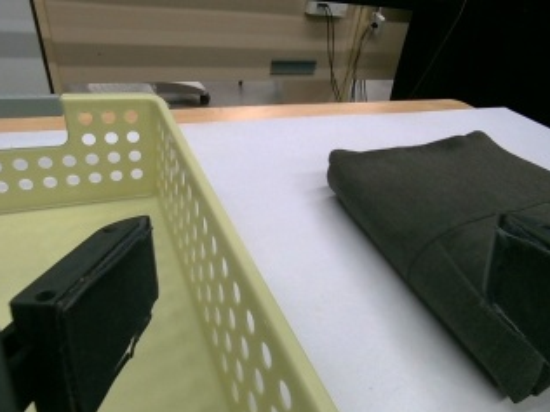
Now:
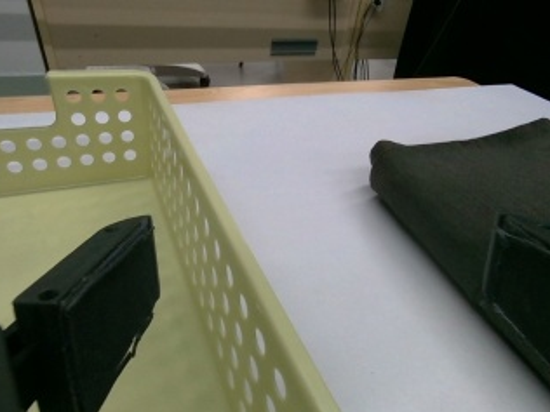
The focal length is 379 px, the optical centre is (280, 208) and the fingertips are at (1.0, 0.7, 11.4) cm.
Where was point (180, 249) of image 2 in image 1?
[185, 265]
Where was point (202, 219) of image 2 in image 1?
[210, 237]
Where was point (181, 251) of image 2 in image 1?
[186, 267]
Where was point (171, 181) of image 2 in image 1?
[178, 200]
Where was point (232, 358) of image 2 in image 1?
[235, 365]
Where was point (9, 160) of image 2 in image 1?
[21, 178]
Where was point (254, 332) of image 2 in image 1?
[260, 345]
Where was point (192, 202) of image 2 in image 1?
[199, 221]
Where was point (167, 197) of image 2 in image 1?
[174, 215]
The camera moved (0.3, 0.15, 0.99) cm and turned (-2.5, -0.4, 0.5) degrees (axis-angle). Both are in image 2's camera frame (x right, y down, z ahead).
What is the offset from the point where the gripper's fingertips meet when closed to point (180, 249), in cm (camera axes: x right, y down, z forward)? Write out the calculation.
In image 1: (185, 265)
Lens distortion: small
With the camera's turn undone = (185, 265) rotated by (2.5, 0.4, -0.5) degrees = (189, 249)
Parallax in x = 189 − 180 = 9 px, too small to triangulate
Depth ≈ 22.7 cm
Right of the camera = (x − centre x) × depth ÷ focal length = (180 − 280) × 22.7 ÷ 379 = -6.0 cm
Down from the camera = (y − centre y) × depth ÷ focal length = (249 − 208) × 22.7 ÷ 379 = 2.5 cm
Offset = (right, down, depth) − fingertips = (-6.0, 2.5, 22.7) − (1.0, 0.7, 11.4) = (-7.0, 1.8, 11.3) cm
If I closed now, would that point be between the fingertips? no
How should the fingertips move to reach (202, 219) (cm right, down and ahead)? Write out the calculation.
In image 1: (210, 237)
Lens distortion: small
With the camera's turn undone = (210, 237) rotated by (2.5, 0.4, -0.5) degrees = (213, 221)
Parallax in x = 213 − 202 = 11 px
Pixels from centre = 213 − 280 = -67 px
Depth = (focal length × move right − pixels from centre × move ahead) ÷ parallax = (379 × 0.3 − (-67) × 0.99) ÷ 11 = (113.7 − (-66.33)) ÷ 11 = 180.03 ÷ 11 = 16.4 cm
Right of the camera = (x − centre x) × depth ÷ focal length = (202 − 280) × 16.4 ÷ 379 = -3.4 cm
Down from the camera = (y − centre y) × depth ÷ focal length = (219 − 208) × 16.4 ÷ 379 = 0.5 cm
Offset = (right, down, depth) − fingertips = (-3.4, 0.5, 16.4) − (1.0, 0.7, 11.4) = (-4.4, -0.2, 5.0) cm
If I closed now, would that point be between the fingertips? no
